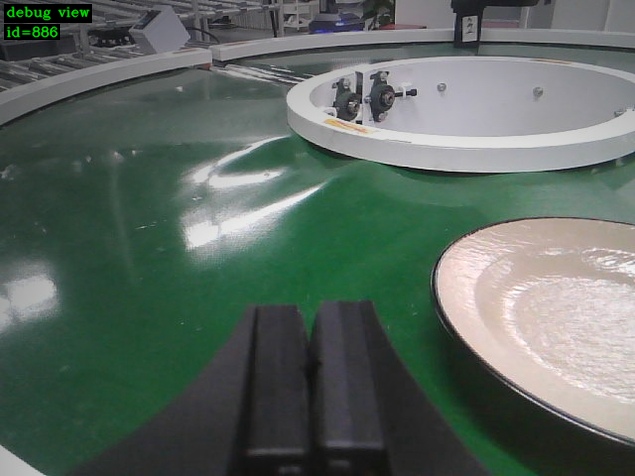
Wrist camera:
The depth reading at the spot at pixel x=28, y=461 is 25.8cm.
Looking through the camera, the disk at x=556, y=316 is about 32.1cm away.
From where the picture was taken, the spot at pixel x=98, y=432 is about 27.3cm away.
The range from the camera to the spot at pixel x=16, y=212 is 53.2cm.
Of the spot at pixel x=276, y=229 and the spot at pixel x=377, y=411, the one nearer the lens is the spot at pixel x=377, y=411.
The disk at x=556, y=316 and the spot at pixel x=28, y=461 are 32.2cm apart.
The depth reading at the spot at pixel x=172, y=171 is 62.9cm.
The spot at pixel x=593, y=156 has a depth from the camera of 57.4cm.
